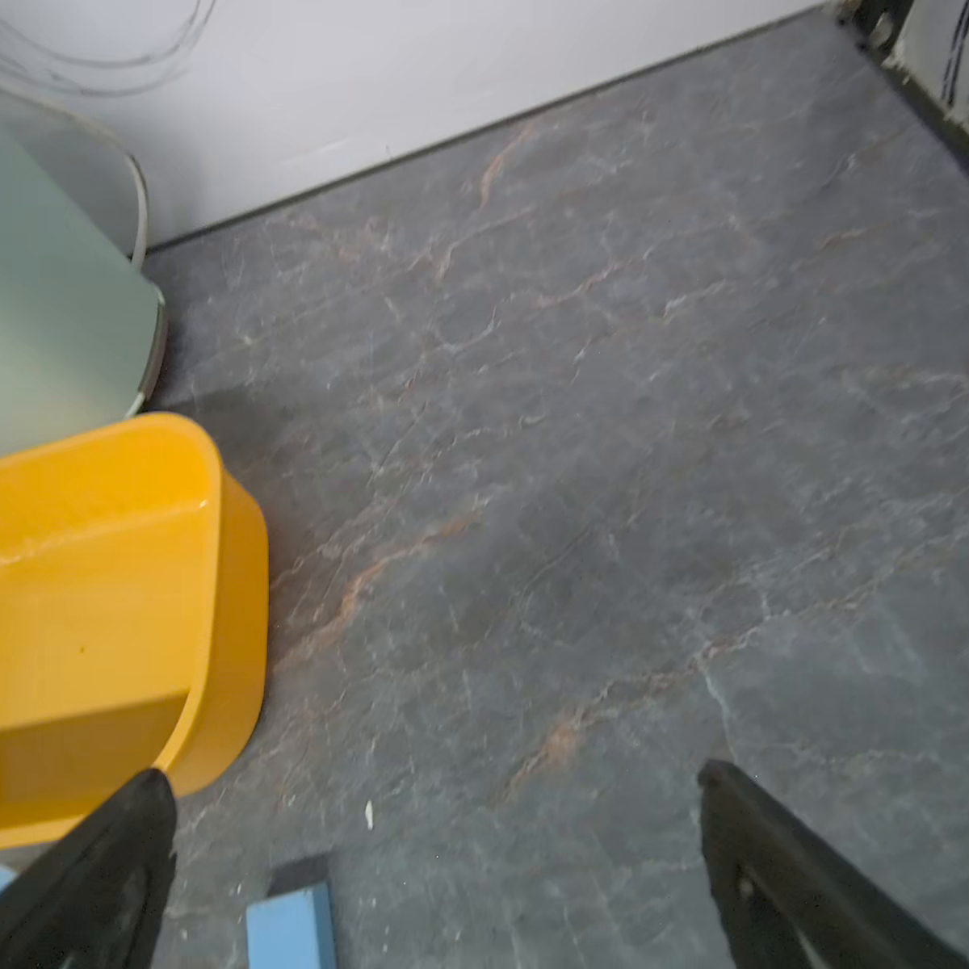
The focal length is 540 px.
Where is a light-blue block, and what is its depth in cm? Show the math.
Location: (287, 923)
Opposite edges: (247, 931), (332, 926)
Apparent size = sqrt((332 - 247)^2 + (931 - 926)^2) = 85 px
Real size: about 3.3 cm
Depth = focal length * real size / apparent size = 540 * 3.3 / 85 = 21.0 cm
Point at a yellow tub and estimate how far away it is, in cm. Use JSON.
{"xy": [18, 648], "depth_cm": 30.3}
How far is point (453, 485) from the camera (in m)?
0.279
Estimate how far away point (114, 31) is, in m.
0.352
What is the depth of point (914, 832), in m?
0.181
